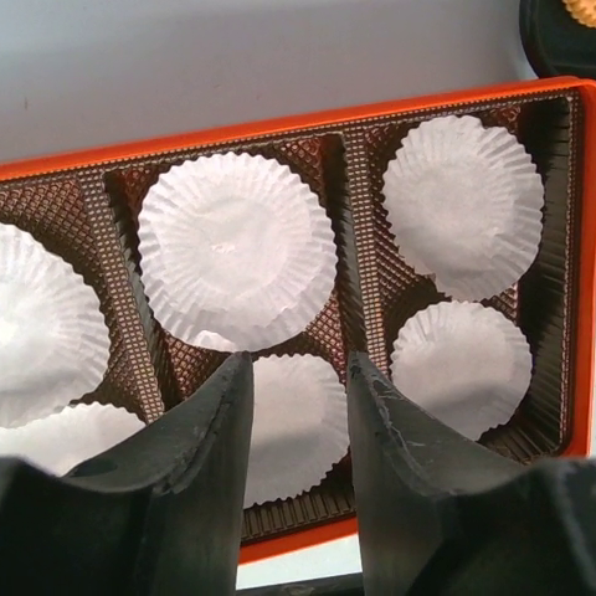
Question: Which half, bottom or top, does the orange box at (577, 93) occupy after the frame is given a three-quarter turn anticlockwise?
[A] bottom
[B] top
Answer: A

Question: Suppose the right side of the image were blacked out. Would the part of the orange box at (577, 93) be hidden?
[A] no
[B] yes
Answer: B

